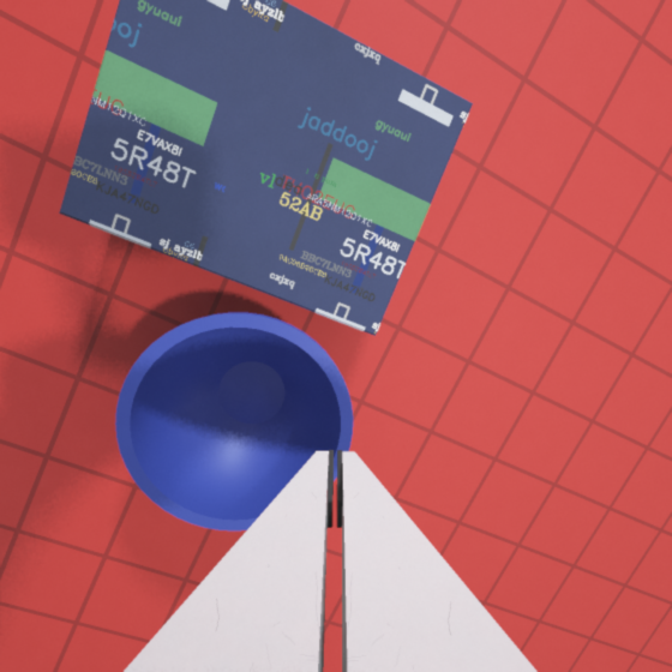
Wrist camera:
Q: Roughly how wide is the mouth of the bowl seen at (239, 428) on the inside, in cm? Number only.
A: 8
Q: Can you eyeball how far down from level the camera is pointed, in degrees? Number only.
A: 78
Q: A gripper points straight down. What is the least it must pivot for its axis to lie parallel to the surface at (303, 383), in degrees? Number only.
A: 44
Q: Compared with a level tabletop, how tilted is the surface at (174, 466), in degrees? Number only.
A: 72
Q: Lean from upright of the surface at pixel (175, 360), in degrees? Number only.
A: 23
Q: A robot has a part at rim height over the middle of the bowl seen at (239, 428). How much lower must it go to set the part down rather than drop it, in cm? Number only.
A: 4
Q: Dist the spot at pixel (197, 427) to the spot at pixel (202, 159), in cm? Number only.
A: 11
